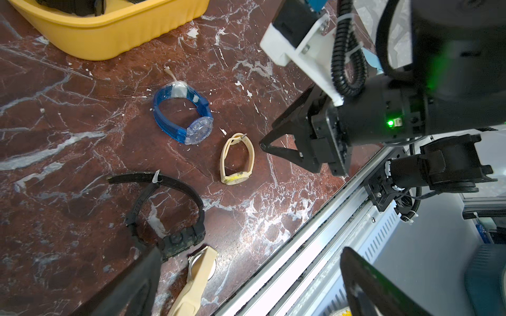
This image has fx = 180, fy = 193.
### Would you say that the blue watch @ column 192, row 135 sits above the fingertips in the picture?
Yes

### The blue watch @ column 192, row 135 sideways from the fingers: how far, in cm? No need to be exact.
Left 7 cm

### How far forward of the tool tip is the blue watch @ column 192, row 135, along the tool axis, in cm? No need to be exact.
14 cm

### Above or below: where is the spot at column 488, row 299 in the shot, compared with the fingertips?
Below

